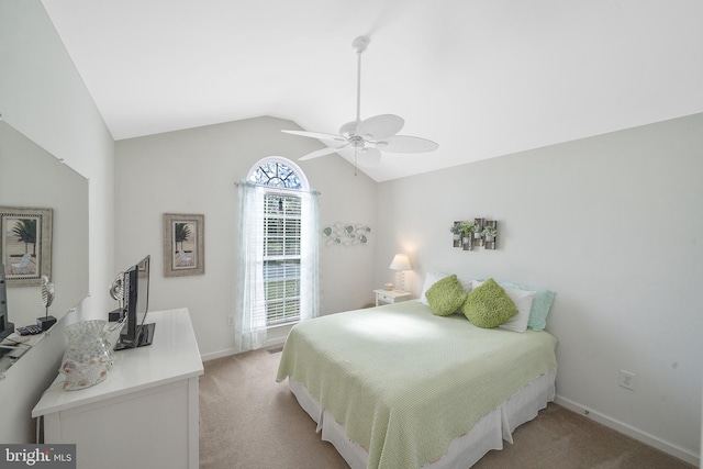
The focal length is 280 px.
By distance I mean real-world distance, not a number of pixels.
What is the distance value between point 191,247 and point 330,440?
237 cm

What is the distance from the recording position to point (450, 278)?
310 cm

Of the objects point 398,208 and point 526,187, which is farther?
point 398,208

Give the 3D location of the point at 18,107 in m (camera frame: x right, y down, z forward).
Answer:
(-1.08, -0.41, 0.91)

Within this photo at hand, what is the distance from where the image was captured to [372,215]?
4.63m

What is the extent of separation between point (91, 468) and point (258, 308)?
238 cm

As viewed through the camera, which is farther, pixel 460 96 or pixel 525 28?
pixel 460 96

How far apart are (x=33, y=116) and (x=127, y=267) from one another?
7.32ft

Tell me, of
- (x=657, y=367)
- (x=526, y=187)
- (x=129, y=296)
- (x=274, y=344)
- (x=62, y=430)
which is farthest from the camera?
(x=274, y=344)

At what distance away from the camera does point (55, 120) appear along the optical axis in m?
1.23

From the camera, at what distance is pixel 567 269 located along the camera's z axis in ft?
8.30

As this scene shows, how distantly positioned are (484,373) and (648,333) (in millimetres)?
1388

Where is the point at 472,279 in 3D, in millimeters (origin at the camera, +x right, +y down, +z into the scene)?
(1395, 518, 3225)

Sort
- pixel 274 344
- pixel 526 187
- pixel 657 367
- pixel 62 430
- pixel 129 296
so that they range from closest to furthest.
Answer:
1. pixel 62 430
2. pixel 129 296
3. pixel 657 367
4. pixel 526 187
5. pixel 274 344

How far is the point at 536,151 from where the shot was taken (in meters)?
2.74

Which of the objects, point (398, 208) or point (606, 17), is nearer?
point (606, 17)

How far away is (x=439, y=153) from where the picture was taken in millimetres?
3344

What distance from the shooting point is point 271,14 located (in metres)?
1.54

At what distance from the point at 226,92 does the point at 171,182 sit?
4.02 feet

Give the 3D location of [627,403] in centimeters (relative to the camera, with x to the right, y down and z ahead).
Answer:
(214, 131, 218)

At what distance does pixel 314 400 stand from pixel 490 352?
136 centimetres

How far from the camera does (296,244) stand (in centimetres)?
391

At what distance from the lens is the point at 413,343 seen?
218 cm
